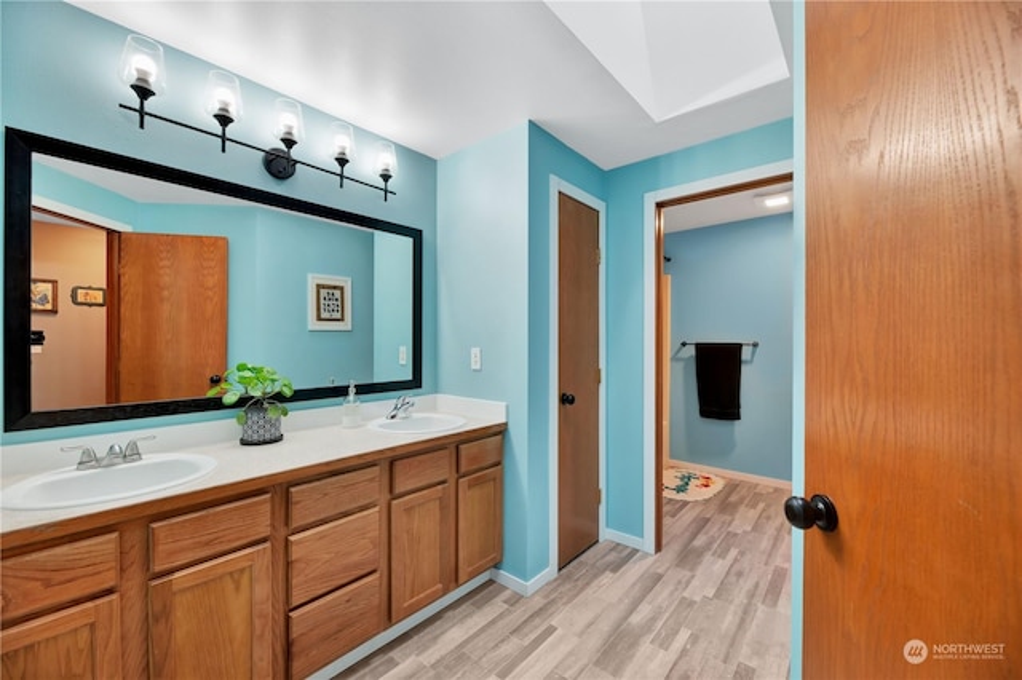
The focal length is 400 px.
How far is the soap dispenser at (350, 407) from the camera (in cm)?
198.7
